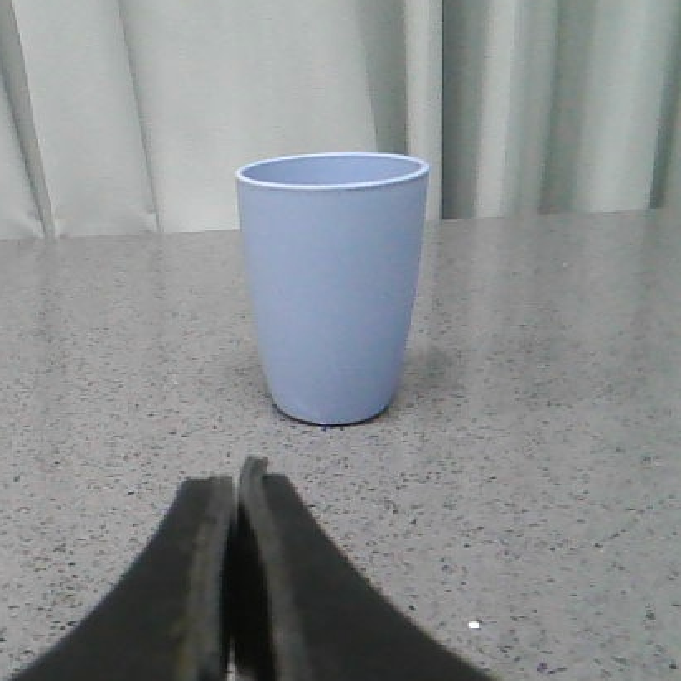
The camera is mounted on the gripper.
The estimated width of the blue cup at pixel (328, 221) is 0.067 m.
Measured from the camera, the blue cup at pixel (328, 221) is 0.302 m away.
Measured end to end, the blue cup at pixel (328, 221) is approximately 0.121 m.
